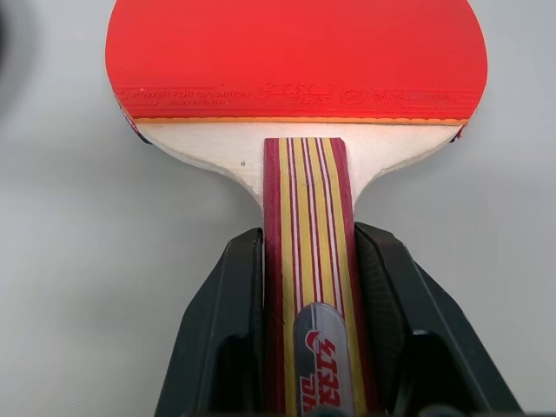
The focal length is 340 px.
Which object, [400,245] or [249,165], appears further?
[249,165]

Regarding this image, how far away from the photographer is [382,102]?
113 millimetres

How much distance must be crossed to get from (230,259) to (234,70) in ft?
0.230

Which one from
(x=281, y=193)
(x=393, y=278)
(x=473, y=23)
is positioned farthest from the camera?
(x=473, y=23)

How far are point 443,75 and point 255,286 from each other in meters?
0.101

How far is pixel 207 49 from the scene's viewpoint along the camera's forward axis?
11.5cm

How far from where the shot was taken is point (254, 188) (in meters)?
0.100

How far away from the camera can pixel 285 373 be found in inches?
2.73

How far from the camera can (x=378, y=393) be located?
6.8 cm

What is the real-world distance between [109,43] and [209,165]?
0.188 feet

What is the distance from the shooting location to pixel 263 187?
0.097 m

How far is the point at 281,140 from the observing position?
4.08 inches

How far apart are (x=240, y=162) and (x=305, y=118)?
26 millimetres

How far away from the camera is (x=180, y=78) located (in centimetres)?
11.3

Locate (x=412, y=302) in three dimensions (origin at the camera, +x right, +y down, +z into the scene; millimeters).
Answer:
(25, 17, 61)

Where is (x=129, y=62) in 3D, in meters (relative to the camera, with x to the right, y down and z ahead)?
(-0.048, -0.048, 0.115)

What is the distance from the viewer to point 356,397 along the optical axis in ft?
0.220

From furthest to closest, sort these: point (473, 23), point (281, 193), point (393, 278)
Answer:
1. point (473, 23)
2. point (281, 193)
3. point (393, 278)

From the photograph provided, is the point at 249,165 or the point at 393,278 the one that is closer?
the point at 393,278

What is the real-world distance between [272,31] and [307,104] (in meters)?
0.030

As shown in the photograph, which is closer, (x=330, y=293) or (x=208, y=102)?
(x=330, y=293)

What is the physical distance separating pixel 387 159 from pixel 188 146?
0.204ft

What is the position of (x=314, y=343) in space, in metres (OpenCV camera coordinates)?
(0.009, 0.028, 0.071)
